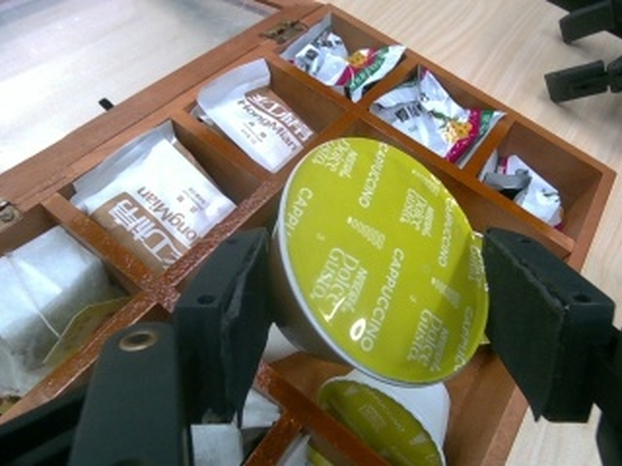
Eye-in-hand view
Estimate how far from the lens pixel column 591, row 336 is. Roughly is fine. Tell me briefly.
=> Pixel column 591, row 336 is at a depth of 7 centimeters.
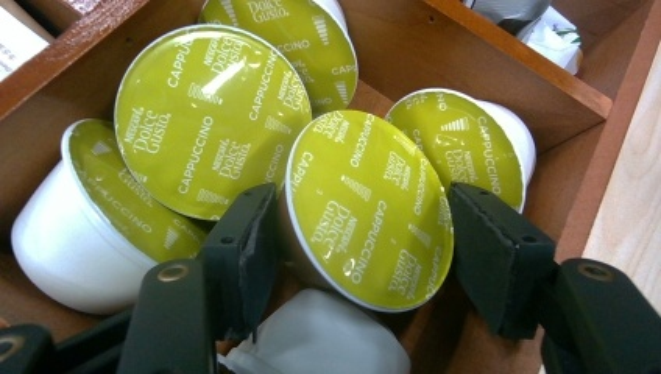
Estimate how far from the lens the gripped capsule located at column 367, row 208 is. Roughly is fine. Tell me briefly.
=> The gripped capsule located at column 367, row 208 is at a depth of 8 centimeters.
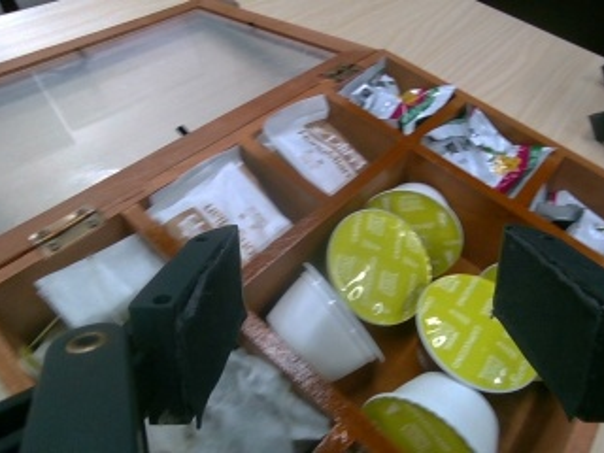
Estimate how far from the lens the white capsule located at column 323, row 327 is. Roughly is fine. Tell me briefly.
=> The white capsule located at column 323, row 327 is at a depth of 15 centimeters.
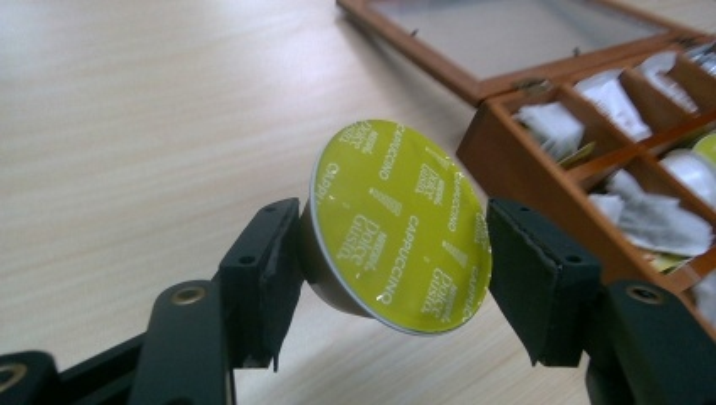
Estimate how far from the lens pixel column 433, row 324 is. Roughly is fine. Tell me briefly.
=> Pixel column 433, row 324 is at a depth of 8 centimeters.
